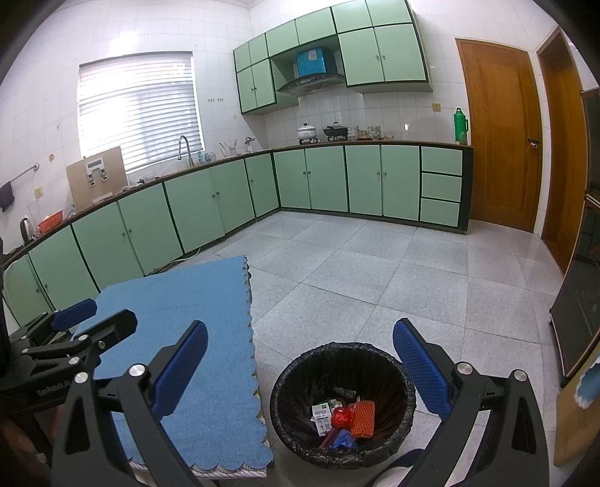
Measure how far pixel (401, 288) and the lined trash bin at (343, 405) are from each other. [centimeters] Close to 83 cm.
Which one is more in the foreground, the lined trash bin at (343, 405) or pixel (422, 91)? The lined trash bin at (343, 405) is nearer.
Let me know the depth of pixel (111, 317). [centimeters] Depth: 11 cm.
